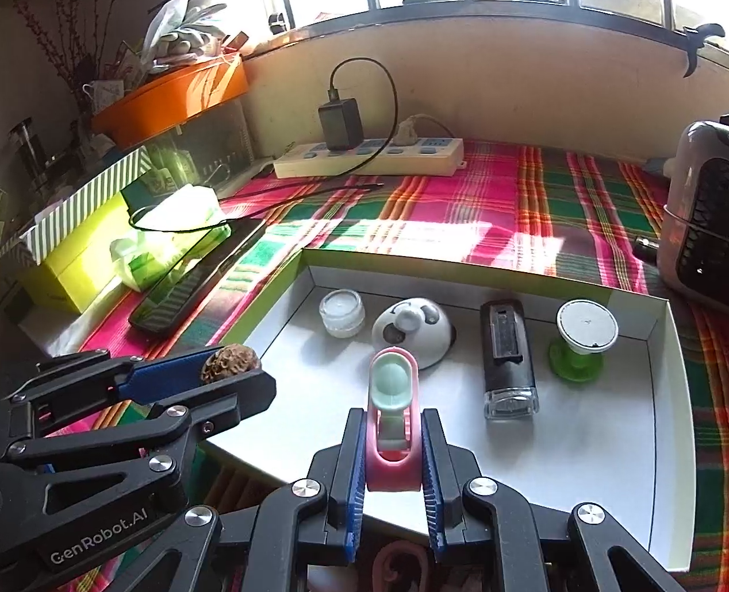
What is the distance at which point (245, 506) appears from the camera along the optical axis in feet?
0.489

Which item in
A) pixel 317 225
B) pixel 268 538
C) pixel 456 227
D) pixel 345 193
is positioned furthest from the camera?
pixel 345 193

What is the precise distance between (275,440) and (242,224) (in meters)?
0.259

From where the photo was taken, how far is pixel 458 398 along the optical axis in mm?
172

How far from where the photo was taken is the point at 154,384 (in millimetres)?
134

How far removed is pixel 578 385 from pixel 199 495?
0.216m

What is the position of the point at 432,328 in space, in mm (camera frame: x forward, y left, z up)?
(189, -36, -18)

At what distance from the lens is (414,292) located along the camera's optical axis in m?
0.228

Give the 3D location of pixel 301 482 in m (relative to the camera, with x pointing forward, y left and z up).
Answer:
(0.078, 0.016, -0.045)

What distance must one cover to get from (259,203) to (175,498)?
0.401 m

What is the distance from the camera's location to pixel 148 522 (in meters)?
0.066

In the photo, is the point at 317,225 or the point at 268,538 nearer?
the point at 268,538

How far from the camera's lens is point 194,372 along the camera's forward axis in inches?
5.87

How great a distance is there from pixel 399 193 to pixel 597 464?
0.309m

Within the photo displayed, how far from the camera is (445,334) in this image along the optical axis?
19.0 centimetres

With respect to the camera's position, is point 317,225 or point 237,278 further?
point 317,225

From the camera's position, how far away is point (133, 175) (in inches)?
15.09

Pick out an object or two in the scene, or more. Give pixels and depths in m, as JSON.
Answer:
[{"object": "pink clip", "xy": [394, 439], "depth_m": 0.104}]
